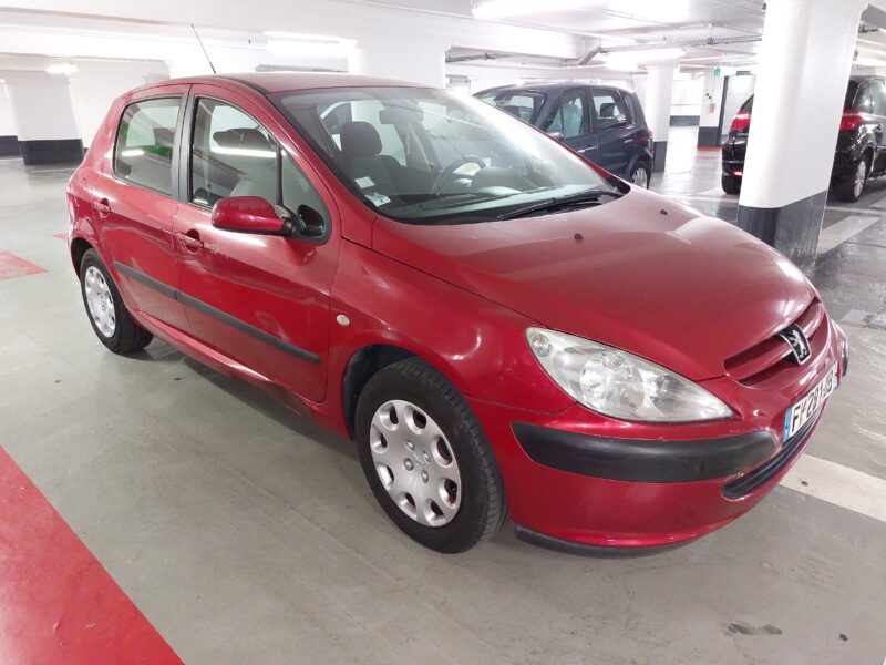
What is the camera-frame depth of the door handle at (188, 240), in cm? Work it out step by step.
Opposite edges: (177, 242), (203, 242)
Actual size parallel to the image plane ~ 10.9 cm
Size in pixels = 203 - 177 = 26 px
Focal length ~ 640 px
Depth = focal length * actual size / size in pixels = 640 * 10.9 / 26 = 268.3 cm
